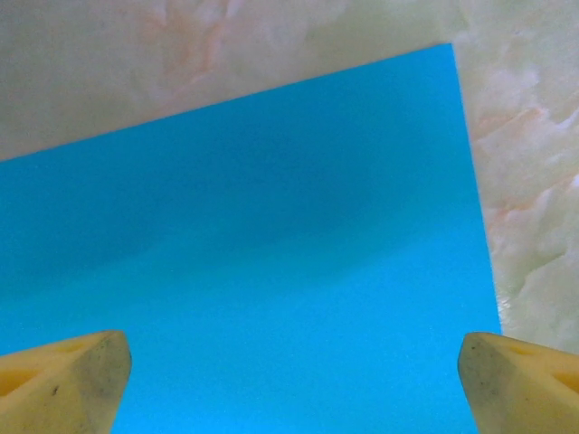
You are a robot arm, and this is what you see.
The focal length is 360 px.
<question>Which is nearer to us in this shot, the spot at pixel (26,75) or the spot at pixel (374,349)?</question>
<answer>spot at pixel (26,75)</answer>
<question>From this vantage point, how far off is the sheet located at (271,253)? [cm] Roughly is fine.</question>
<answer>13</answer>
<question>Estimate the distance between the camera and the spot at pixel (509,146). [cm] Roughly is fine.</question>
<answer>14</answer>
<question>Using depth, how far is the spot at pixel (229,298) from the sheet located at (271,253)? [cm] Roughly is fine.</question>
<answer>2</answer>
<question>From the spot at pixel (374,349), how far is the spot at pixel (278,308)? [cm] Roughly is fine.</question>
<answer>4</answer>
<question>Is the spot at pixel (229,298) more distant from the camera than 7 centimetres?</question>
<answer>Yes</answer>
<question>How far into the scene is the spot at pixel (278,308), counting from the camera? [cm] Roughly is fine.</question>
<answer>14</answer>
<question>Checking: how far is the spot at pixel (442,174) from my camera right now? [cm] Roughly is fine.</question>
<answer>14</answer>
